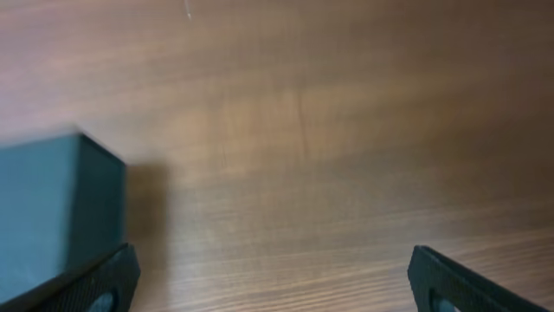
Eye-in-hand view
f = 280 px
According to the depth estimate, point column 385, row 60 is 0.367 m from the camera.
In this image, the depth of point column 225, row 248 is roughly 0.288 m.
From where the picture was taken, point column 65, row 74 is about 0.401 m away.
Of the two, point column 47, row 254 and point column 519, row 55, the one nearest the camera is point column 47, row 254.
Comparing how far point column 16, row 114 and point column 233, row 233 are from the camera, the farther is point column 16, row 114.
